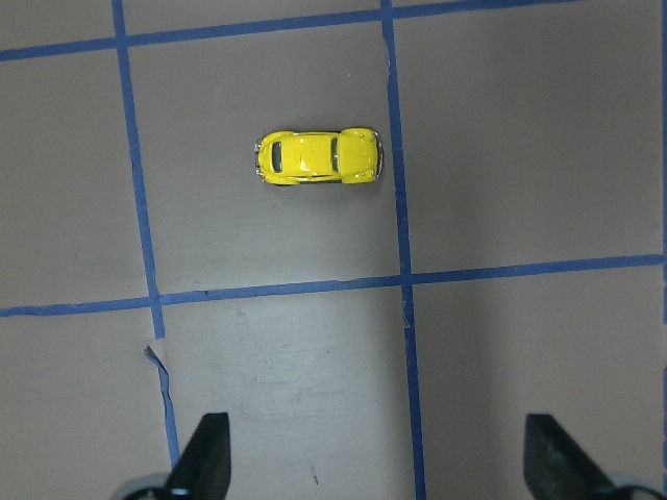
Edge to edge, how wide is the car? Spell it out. four centimetres
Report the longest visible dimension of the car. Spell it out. eleven centimetres
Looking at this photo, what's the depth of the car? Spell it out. forty-two centimetres
